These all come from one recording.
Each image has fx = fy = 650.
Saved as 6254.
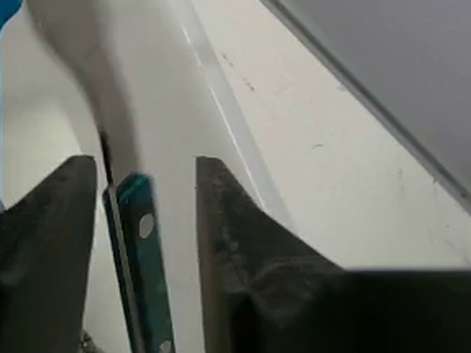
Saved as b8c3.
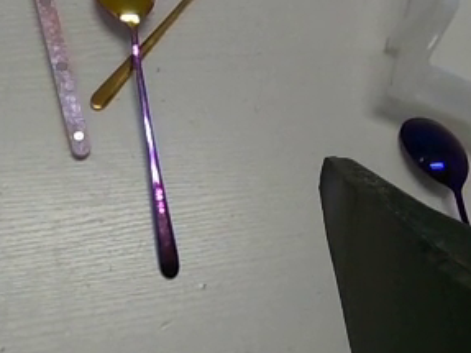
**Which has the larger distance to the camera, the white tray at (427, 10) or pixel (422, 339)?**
The white tray at (427, 10).

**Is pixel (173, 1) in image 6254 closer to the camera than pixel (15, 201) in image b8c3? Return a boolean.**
True

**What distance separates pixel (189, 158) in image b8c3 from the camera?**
40.0 cm.

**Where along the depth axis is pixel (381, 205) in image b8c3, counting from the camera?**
11.4 cm.

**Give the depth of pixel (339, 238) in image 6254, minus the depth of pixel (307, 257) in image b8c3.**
-7.4 cm.

